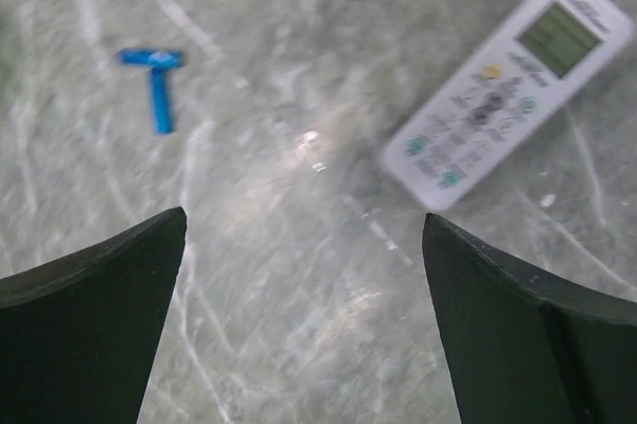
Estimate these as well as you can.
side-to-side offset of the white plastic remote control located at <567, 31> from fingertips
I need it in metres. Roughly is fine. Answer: right: 0.13
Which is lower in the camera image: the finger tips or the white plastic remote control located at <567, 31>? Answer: the finger tips
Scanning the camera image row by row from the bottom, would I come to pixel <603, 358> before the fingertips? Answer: yes
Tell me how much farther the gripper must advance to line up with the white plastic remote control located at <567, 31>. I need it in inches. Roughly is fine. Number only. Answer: 4
